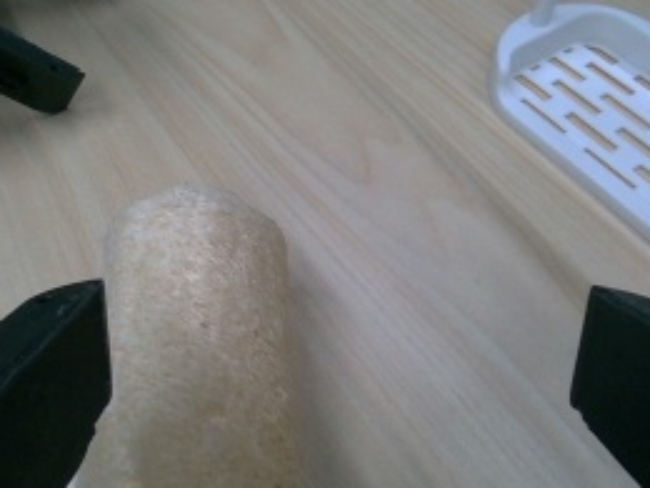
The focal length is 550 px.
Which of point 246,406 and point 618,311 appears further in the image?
point 246,406

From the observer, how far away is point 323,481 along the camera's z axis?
0.469ft

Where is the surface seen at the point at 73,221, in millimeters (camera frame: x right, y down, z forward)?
(-91, -8, 191)

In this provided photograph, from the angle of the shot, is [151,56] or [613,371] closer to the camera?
[613,371]

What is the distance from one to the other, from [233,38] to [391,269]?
136 mm

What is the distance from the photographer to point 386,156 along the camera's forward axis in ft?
0.67

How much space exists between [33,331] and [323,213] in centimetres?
13.1

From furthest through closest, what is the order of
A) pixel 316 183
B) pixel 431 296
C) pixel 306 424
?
pixel 316 183
pixel 431 296
pixel 306 424

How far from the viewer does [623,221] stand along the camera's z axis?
0.618ft

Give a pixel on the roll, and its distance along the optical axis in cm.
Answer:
(196, 379), 11.1 cm

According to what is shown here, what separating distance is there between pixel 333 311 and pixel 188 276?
0.06 metres

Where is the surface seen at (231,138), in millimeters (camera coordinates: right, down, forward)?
(-37, -41, 212)

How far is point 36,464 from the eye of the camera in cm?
6.4

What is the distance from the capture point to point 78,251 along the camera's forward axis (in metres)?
0.18

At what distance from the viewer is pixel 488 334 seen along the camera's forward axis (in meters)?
0.17

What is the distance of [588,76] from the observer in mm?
225

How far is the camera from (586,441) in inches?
5.86

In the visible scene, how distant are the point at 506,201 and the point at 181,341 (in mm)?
128
